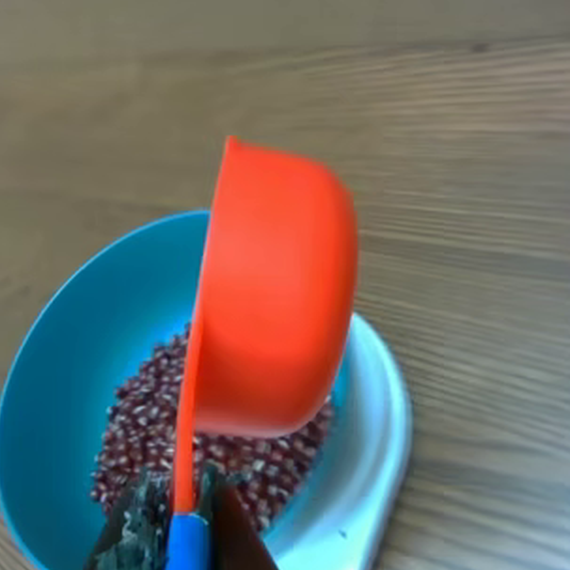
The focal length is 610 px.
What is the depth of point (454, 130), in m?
0.37
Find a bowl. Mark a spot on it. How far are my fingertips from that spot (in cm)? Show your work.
Where the fingertips would meet: at (196, 514), depth ~ 9.5 cm
Bowl: at (121, 305), depth ~ 32.0 cm
Forward = object depth - fingertip depth = 32.0 - 9.5 = 22.5 cm
Right of the fingertips ~ -4.0 cm
Down from the fingertips ~ -2.7 cm
Straight-line distance = sqrt(forward**2 + right**2 + down**2) = sqrt(22.5**2 + (-4.0)**2 + (-2.7)**2) = 23.0 cm
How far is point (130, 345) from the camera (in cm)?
33.2
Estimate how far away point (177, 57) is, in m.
0.57
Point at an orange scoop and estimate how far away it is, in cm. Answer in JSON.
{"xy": [281, 253], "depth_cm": 10.7}
